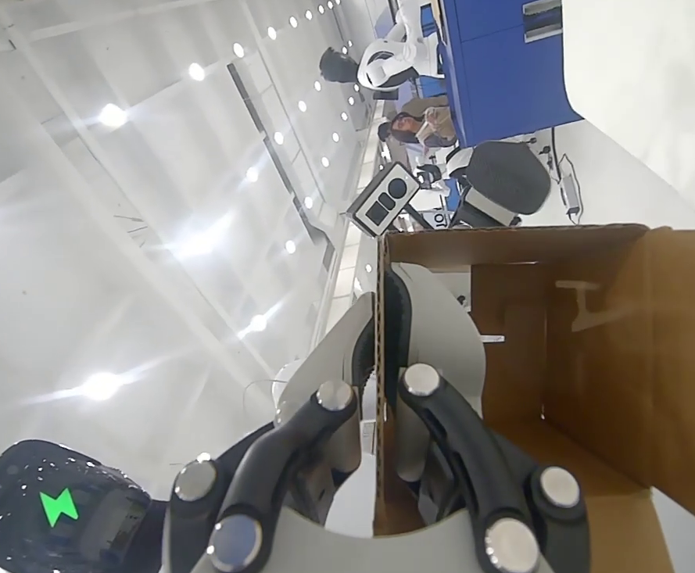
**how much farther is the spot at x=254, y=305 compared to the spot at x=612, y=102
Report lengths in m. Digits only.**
5.00

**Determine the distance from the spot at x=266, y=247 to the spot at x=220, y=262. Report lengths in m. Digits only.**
0.88

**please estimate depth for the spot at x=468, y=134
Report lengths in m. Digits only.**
1.19

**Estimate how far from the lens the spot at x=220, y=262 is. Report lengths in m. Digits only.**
5.09

